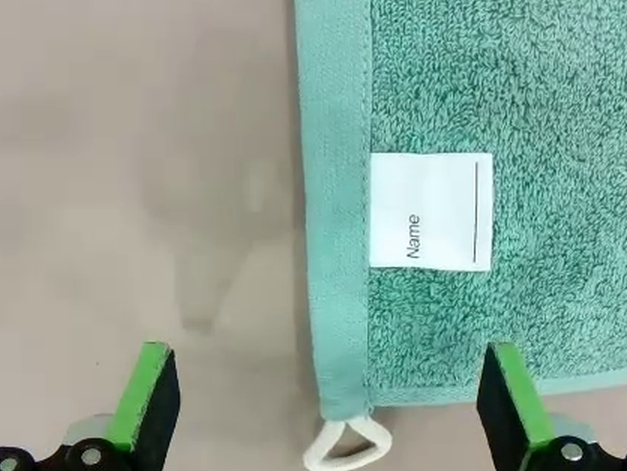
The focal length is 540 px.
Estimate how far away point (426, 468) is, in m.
0.177
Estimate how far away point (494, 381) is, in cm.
12.1
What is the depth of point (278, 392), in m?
0.166
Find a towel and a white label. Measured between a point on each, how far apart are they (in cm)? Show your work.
Towel: at (554, 21), depth: about 12.2 cm
White label: at (431, 201), depth: about 14.0 cm
Offset in the image plane: about 5.4 cm
Depth offset = 14.0 - 12.2 = 1.8 cm
Straight-line distance = sqrt(offset in the image plane^2 + depth offset^2) = sqrt(5.4^2 + 1.8^2) = 5.7 cm
